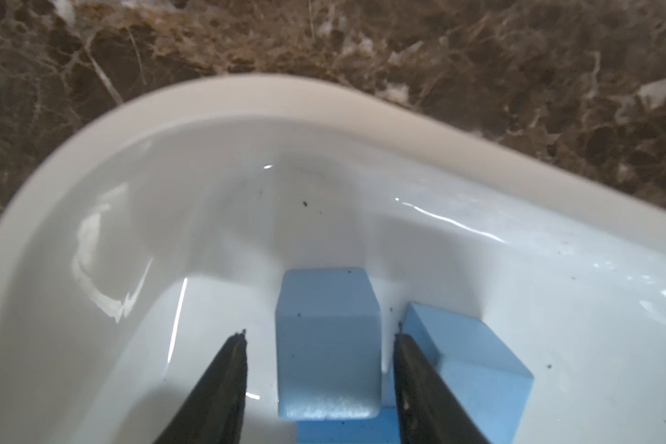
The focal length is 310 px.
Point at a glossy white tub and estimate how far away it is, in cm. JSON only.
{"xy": [240, 179], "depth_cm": 10.9}
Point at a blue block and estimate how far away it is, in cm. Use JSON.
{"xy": [327, 306], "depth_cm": 9.0}
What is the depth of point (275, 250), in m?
0.11
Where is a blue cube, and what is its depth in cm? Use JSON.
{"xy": [490, 380], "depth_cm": 8.7}
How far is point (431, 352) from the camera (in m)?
0.09
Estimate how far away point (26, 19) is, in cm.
10.6
